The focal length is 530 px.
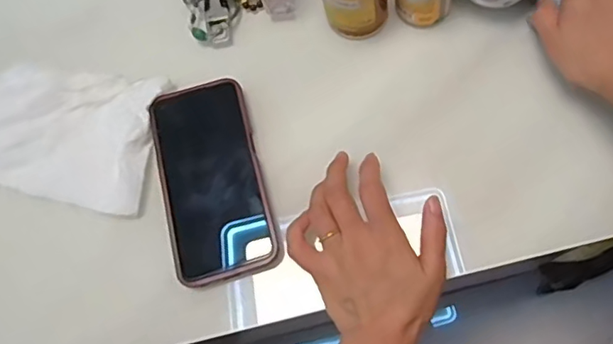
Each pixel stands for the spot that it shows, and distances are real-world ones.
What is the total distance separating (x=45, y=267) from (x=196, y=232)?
0.837ft

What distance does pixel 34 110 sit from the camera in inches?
19.12

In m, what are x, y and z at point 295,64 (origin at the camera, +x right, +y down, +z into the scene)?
(-0.010, -0.104, 0.516)

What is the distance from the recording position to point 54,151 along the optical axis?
0.488m

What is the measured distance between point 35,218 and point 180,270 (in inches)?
10.24

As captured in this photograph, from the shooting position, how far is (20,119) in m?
0.486

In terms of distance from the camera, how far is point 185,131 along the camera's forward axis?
1.530 feet

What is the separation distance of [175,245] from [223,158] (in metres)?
0.077

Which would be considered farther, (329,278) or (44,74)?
(44,74)

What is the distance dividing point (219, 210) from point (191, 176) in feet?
0.129

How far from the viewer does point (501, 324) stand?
80.7cm

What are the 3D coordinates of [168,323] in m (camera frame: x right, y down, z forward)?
(-0.160, 0.179, 0.691)

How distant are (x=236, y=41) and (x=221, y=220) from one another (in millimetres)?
174

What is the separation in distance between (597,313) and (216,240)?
64.8cm

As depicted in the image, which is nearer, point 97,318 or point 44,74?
point 44,74

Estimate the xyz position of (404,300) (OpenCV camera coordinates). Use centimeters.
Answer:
(7.1, 9.2, 38.1)

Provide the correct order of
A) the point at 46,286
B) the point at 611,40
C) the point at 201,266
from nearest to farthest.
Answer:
the point at 611,40, the point at 201,266, the point at 46,286

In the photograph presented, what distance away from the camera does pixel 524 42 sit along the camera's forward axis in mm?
484

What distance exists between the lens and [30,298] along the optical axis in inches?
23.48

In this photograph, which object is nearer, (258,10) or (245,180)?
(245,180)

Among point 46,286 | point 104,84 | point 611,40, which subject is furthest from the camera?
point 46,286

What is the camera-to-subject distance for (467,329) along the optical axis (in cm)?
80.5

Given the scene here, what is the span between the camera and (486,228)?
1.902 ft
